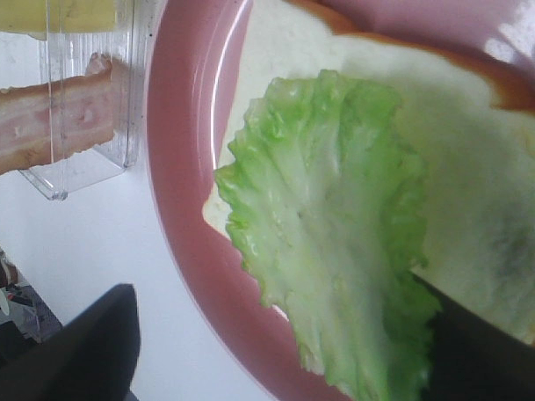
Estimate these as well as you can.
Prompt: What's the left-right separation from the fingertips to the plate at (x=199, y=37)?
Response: 2.1 centimetres to the left

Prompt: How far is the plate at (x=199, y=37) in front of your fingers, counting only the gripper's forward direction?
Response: 10.3 centimetres

